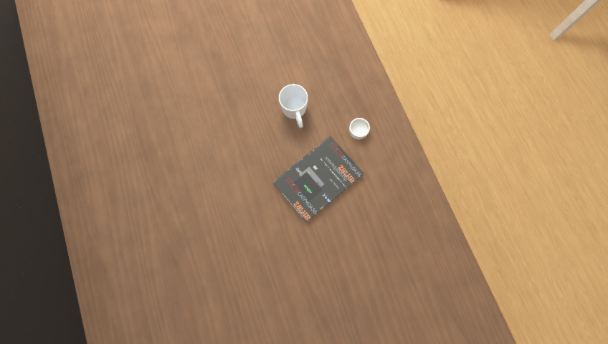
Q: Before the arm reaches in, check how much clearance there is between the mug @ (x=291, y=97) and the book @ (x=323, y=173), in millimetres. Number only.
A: 61
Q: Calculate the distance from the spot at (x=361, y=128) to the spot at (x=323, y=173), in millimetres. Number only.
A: 160
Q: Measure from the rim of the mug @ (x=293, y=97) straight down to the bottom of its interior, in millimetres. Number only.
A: 60
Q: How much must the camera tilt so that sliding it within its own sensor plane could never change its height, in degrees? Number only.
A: 14
